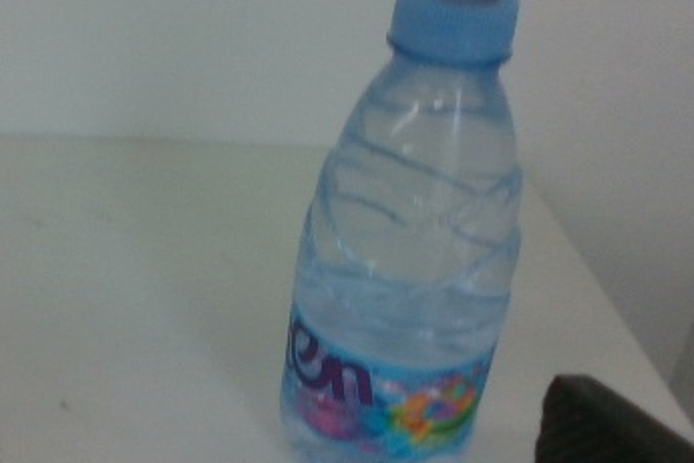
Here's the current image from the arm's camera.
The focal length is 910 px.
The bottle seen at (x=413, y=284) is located 14.4 cm from the end effector's fingertips.
